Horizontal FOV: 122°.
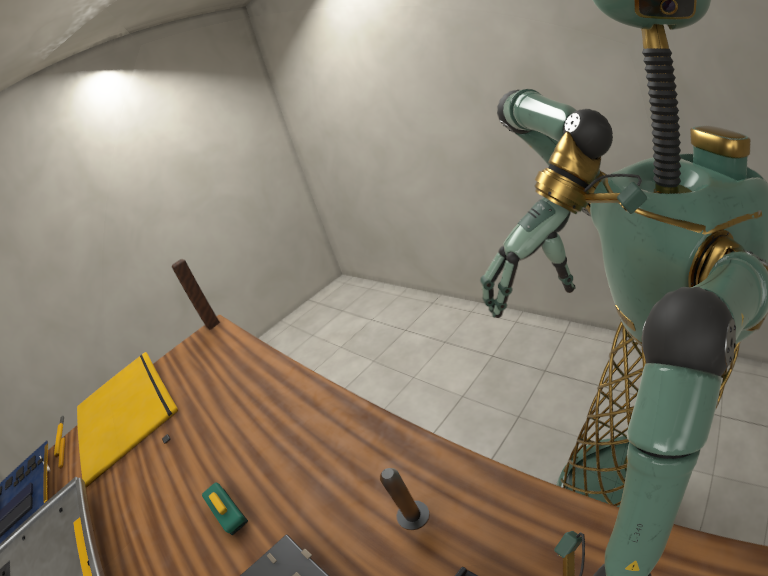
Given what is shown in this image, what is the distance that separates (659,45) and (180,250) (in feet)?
8.081

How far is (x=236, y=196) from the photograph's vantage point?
7.587 feet

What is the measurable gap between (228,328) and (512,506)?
44.83 inches

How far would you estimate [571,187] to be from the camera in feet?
1.060

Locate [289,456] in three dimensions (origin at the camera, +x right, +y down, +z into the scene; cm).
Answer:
(-20.2, 36.0, 69.2)

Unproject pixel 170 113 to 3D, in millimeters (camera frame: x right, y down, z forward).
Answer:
(-1373, -1122, 1841)

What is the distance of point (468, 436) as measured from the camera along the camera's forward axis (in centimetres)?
142.2

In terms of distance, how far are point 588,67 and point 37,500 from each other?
95.93 inches

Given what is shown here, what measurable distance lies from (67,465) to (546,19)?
241.1 cm

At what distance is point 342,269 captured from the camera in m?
3.085

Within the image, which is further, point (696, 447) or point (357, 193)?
point (357, 193)

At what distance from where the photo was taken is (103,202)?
5.431 ft

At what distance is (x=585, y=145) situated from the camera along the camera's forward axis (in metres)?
0.311

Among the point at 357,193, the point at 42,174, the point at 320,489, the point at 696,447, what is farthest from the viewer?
the point at 357,193

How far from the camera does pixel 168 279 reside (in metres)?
2.053

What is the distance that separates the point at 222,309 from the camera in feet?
7.783

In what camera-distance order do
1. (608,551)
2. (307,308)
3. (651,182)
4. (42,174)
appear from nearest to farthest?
(608,551) → (651,182) → (42,174) → (307,308)

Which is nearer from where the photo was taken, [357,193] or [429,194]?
[429,194]

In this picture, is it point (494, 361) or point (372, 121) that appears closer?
point (494, 361)

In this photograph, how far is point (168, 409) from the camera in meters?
0.903

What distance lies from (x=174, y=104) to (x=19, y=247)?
1.325m

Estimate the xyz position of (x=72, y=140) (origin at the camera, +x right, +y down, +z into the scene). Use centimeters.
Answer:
(-182.8, -86.6, 142.1)

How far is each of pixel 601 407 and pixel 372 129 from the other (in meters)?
1.898
